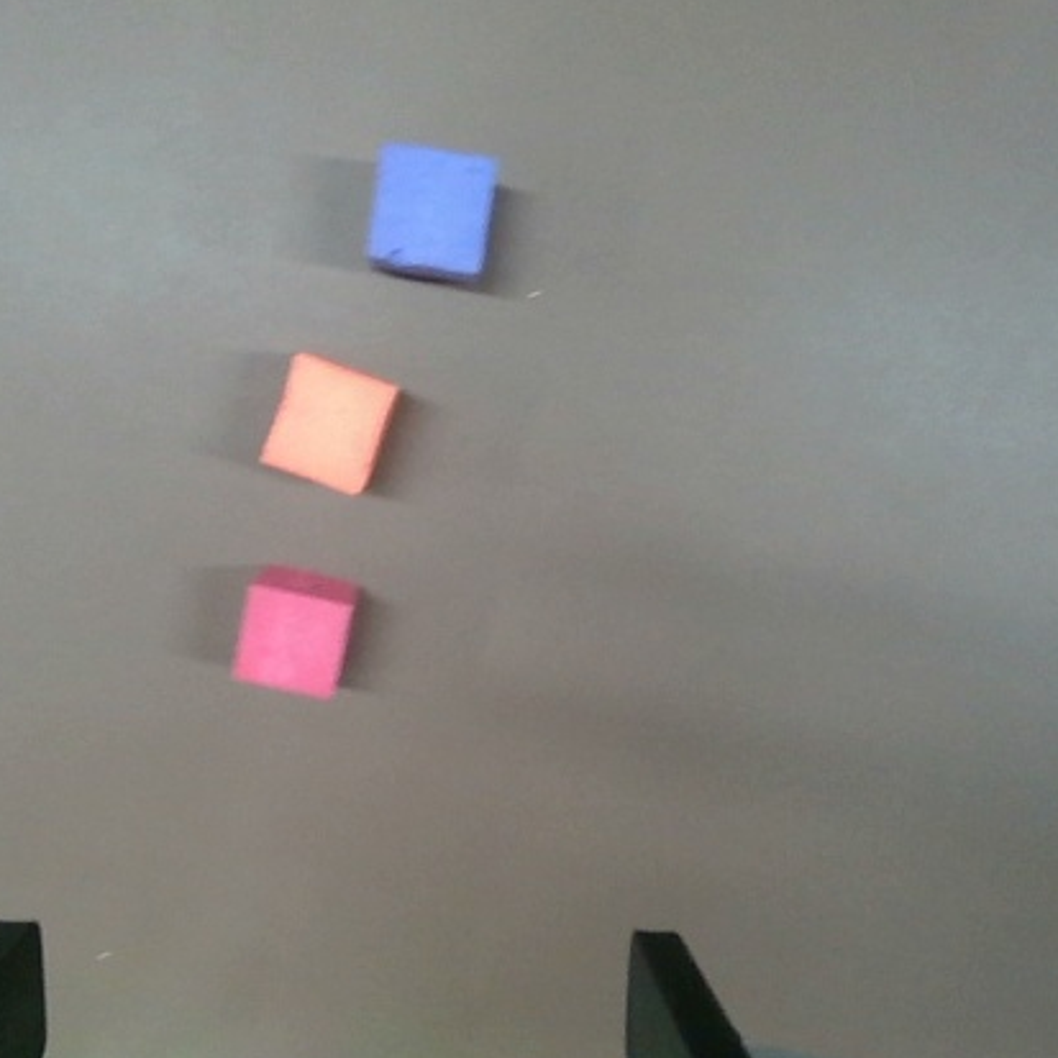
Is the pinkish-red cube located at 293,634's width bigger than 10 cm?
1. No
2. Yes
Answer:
1
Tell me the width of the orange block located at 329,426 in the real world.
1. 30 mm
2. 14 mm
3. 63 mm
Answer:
3
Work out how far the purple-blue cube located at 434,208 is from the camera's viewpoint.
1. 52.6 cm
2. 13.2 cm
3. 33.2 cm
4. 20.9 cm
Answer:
1
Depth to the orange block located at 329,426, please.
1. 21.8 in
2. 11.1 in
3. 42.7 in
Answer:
1
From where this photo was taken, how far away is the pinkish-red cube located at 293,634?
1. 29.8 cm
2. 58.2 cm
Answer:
2
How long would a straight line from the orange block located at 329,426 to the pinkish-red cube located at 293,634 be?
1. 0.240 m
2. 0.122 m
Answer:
2
